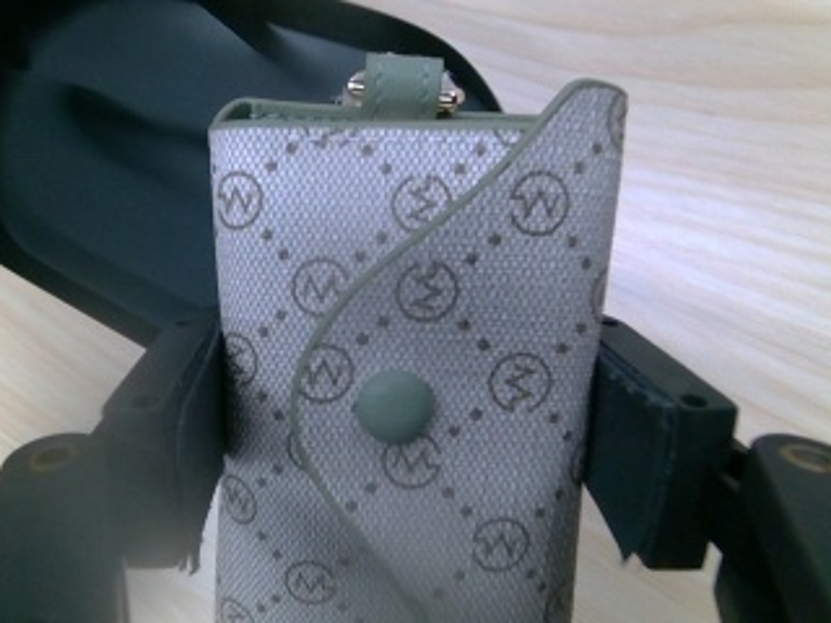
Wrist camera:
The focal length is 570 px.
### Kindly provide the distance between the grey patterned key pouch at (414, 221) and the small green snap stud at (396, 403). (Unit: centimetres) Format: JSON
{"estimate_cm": 2.4}

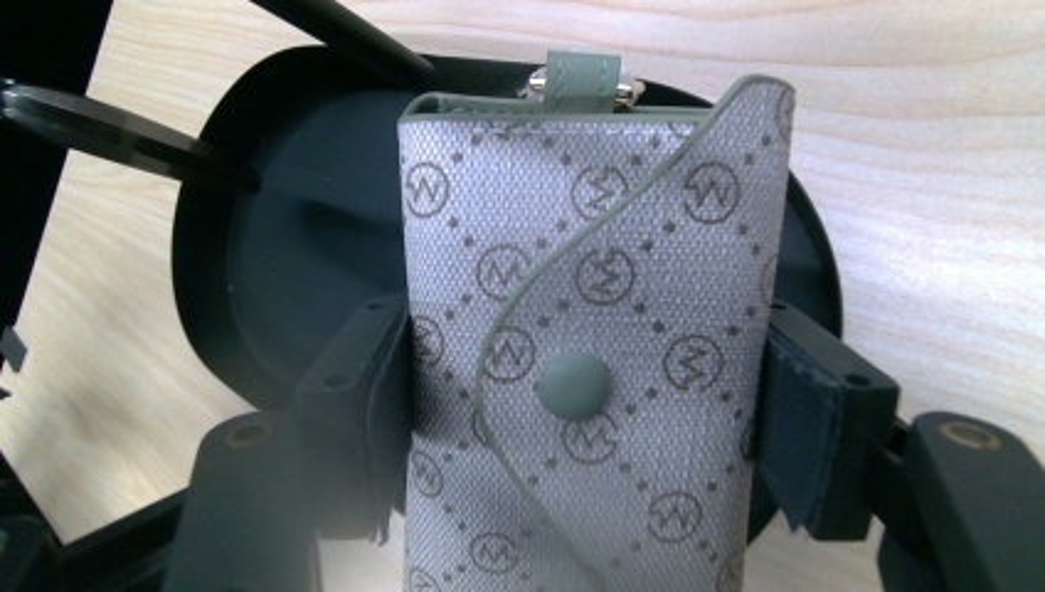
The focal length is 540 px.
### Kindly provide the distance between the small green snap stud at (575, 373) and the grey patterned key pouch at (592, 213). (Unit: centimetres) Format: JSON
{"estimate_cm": 2.3}

